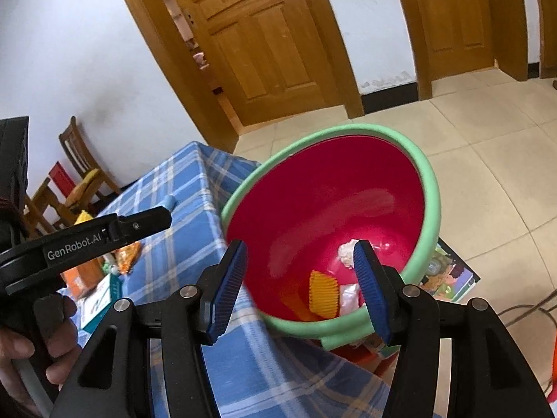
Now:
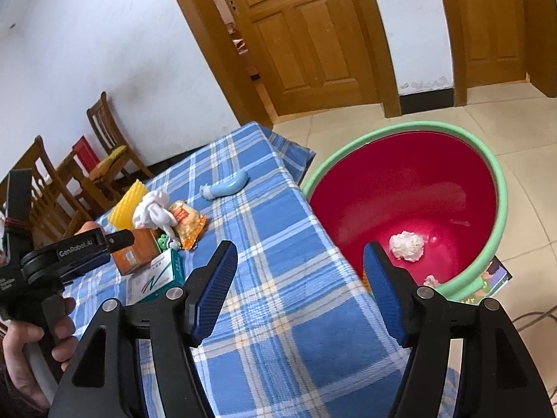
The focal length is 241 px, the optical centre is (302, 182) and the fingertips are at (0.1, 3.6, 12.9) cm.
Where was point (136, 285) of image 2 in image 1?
[87, 307]
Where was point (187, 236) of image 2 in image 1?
[124, 261]
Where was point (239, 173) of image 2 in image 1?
[166, 197]
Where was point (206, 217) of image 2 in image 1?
[139, 242]
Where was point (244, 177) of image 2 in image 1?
[170, 202]
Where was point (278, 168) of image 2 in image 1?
[201, 190]
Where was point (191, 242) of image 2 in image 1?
[127, 266]
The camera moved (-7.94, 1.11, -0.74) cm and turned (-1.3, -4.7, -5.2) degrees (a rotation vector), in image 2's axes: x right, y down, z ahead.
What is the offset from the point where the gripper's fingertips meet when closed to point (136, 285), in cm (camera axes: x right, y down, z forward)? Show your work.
In image 1: (87, 307)
Lens distortion: too large to triangulate
Estimated depth ≈ 21.6 cm
Right of the camera ≈ -19.7 cm
Down from the camera ≈ 12.2 cm
Offset = (right, down, depth) - fingertips = (-19.7, 12.2, 21.6) - (0.1, 3.6, 12.9) = (-19.8, 8.6, 8.7) cm
Between the fingers? no
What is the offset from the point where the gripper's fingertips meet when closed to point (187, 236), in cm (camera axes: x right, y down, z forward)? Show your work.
In image 1: (124, 261)
Lens distortion: too large to triangulate
Estimated depth ≈ 26.3 cm
Right of the camera ≈ -13.9 cm
Down from the camera ≈ 6.5 cm
Offset = (right, down, depth) - fingertips = (-13.9, 6.5, 26.3) - (0.1, 3.6, 12.9) = (-14.0, 2.9, 13.4) cm
Between the fingers? no
